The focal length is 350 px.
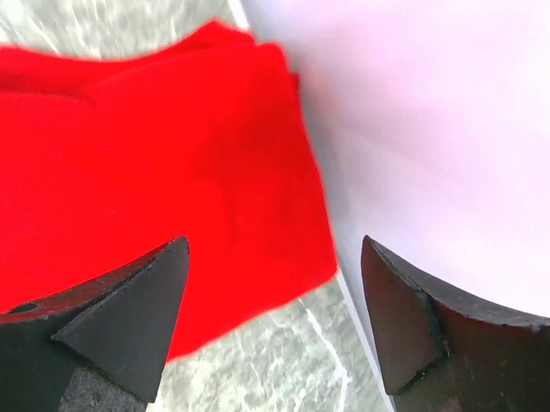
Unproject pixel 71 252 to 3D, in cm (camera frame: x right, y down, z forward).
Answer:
(-12.4, 2.8, 21.4)

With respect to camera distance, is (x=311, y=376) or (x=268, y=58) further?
(x=311, y=376)

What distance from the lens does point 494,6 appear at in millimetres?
137

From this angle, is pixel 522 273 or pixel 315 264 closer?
pixel 522 273

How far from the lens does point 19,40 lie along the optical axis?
0.667ft

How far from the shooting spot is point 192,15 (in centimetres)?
24.5

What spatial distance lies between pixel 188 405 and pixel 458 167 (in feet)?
0.85

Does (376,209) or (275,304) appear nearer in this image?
(376,209)

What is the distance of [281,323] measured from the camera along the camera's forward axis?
0.31 meters

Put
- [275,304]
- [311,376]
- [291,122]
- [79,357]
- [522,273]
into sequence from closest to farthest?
[79,357] < [522,273] < [291,122] < [275,304] < [311,376]

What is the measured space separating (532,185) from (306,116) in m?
0.17

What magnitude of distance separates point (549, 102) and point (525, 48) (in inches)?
0.94

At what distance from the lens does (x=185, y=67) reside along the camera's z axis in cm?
22.7

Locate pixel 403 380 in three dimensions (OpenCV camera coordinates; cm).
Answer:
(3.5, 4.7, 9.3)

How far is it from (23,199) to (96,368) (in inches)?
6.36

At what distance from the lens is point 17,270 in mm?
204

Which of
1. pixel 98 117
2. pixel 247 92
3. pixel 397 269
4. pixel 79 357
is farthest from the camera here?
pixel 247 92

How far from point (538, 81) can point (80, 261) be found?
25.5 centimetres

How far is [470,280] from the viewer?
21.6 centimetres

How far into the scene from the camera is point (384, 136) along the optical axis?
222mm

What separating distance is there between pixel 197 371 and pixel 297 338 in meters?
0.09

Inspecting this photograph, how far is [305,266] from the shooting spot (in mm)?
291

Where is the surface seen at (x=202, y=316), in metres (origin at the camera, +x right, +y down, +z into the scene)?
(-0.053, 0.081, 0.257)
